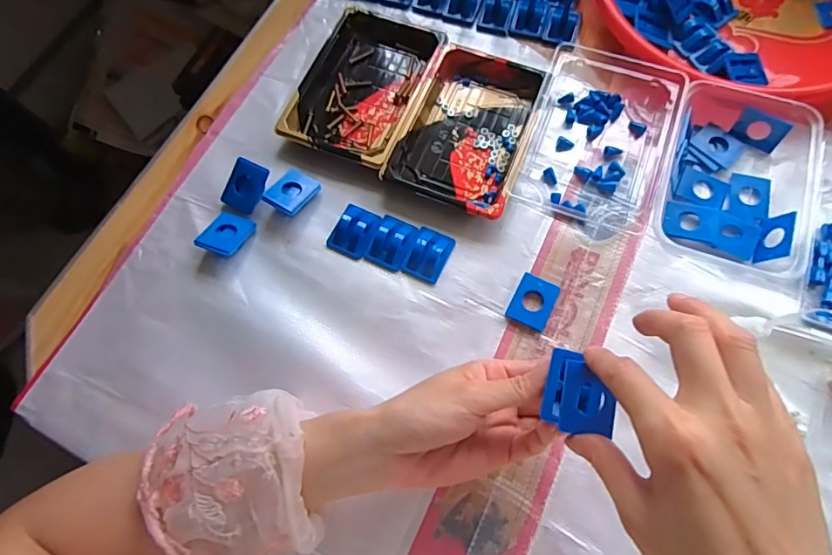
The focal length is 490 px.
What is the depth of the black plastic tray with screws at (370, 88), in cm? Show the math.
Endpoints: (393, 21), (325, 152)
Physical size ≈ 14.2 cm
Size in pixels = √((393 − 325)² + (152 − 21)²) = 148 px
Distance from the camera = focal length × physical size ÷ size in pixels = 490 × 14.2 ÷ 148 = 47.0 cm
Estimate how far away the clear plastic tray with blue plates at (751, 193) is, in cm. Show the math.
Endpoints: (764, 95), (728, 261)
Physical size ≈ 14.4 cm
Size in pixels = √((764 − 728)² + (261 − 95)²) = 170 px
Distance from the camera = focal length × physical size ÷ size in pixels = 490 × 14.4 ÷ 170 = 41.5 cm
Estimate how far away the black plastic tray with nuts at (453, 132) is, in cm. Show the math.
Endpoints: (495, 56), (442, 201)
Physical size ≈ 14.2 cm
Size in pixels = √((495 − 442)² + (201 − 56)²) = 154 px
Distance from the camera = focal length × physical size ÷ size in pixels = 490 × 14.2 ÷ 154 = 45.2 cm
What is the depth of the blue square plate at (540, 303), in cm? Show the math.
Endpoints: (543, 279), (522, 325)
Physical size ≈ 4.1 cm
Size in pixels = √((543 − 522)² + (325 − 279)²) = 51 px
Distance from the camera = focal length × physical size ÷ size in pixels = 490 × 4.1 ÷ 51 = 39.4 cm
